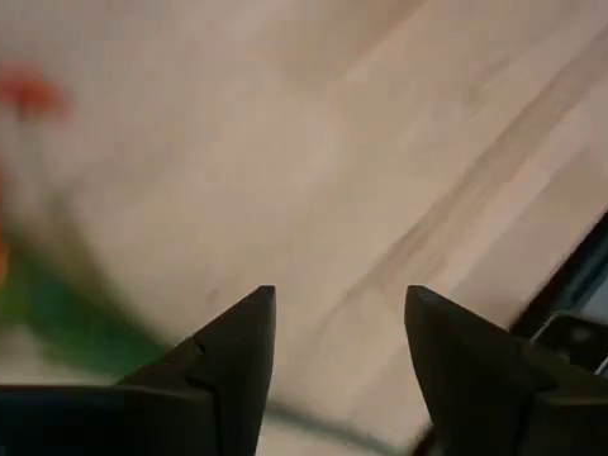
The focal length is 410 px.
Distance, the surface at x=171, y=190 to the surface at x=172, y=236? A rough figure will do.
Approximately 2 centimeters.

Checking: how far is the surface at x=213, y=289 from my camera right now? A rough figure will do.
21 centimeters from the camera.

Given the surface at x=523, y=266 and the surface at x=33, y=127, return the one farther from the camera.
The surface at x=523, y=266 is farther.

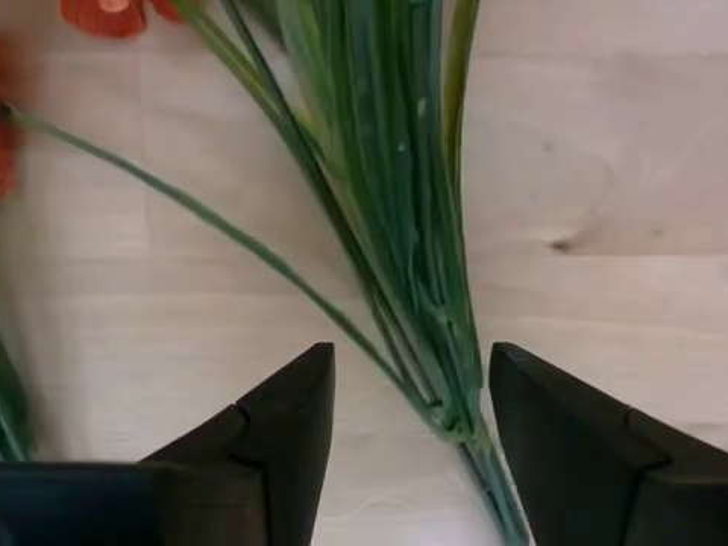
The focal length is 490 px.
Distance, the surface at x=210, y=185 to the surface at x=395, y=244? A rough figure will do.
Approximately 5 centimeters.

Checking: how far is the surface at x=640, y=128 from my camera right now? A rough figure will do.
12 centimeters from the camera.

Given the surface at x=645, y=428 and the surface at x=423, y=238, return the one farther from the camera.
The surface at x=423, y=238 is farther.

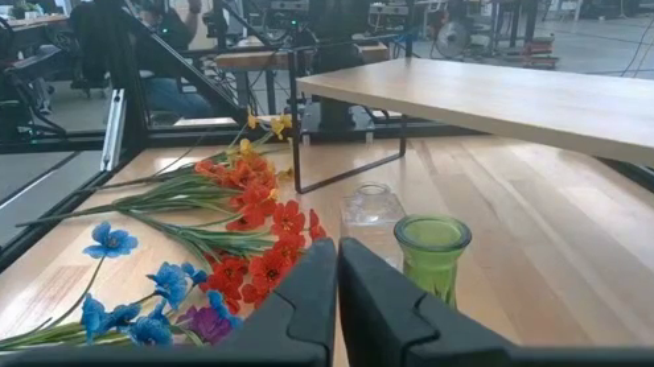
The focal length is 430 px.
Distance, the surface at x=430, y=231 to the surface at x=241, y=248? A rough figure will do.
Approximately 22 centimeters.

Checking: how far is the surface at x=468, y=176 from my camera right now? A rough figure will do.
58 centimeters from the camera.

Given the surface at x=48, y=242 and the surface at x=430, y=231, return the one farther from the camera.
The surface at x=48, y=242 is farther.

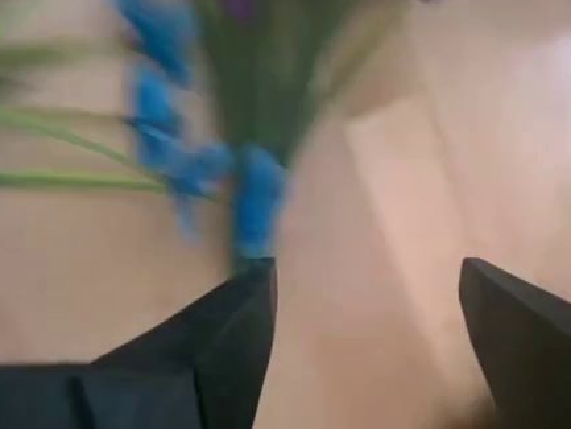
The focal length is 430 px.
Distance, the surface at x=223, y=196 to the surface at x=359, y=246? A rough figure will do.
Approximately 6 centimeters.

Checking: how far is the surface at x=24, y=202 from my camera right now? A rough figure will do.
14 centimeters from the camera.

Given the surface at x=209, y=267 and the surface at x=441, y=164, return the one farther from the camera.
The surface at x=441, y=164 is farther.

